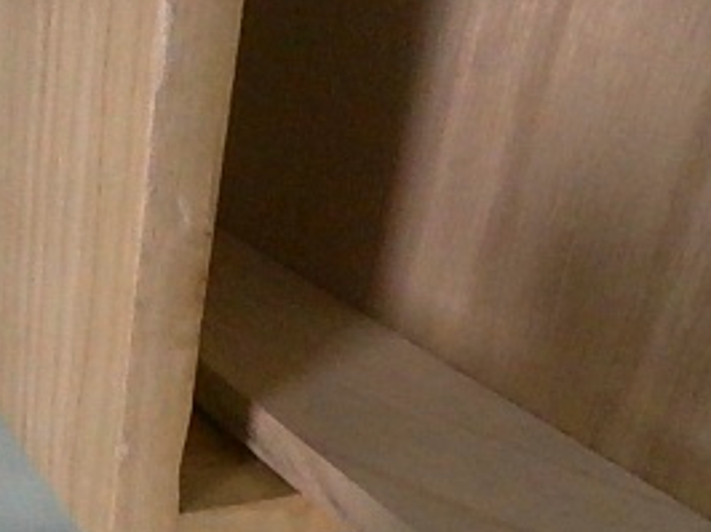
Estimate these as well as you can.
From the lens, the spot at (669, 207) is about 7 in away.
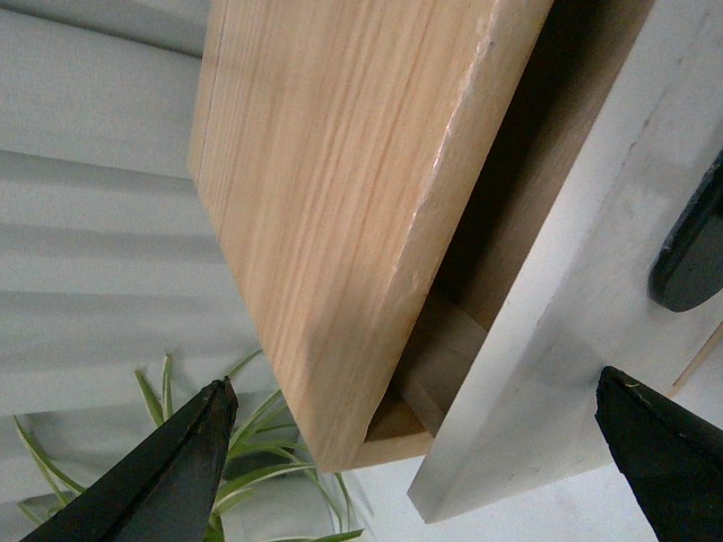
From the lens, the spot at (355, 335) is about 4 in away.
